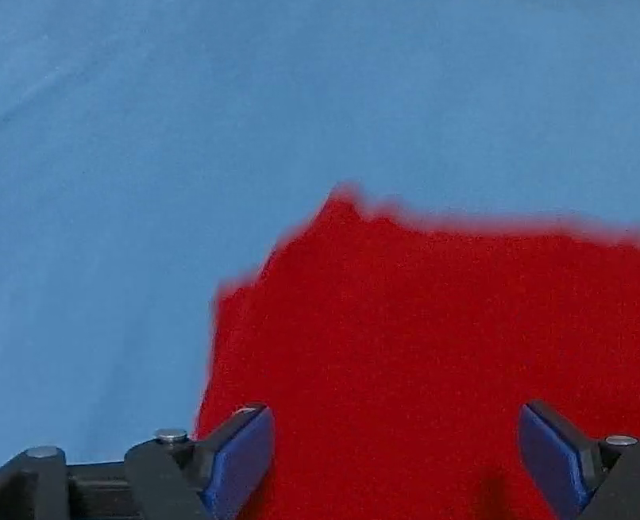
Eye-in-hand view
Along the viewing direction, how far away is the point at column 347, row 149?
0.346 m.
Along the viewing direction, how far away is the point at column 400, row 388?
0.212 m.
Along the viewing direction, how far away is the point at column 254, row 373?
0.215 m.
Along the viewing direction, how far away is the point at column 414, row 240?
0.278 m.
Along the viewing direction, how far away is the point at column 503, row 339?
0.233 m.
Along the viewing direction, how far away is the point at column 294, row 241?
0.272 m.
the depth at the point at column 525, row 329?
0.238 m.
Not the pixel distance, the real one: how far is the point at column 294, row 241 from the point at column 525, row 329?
0.110 m.
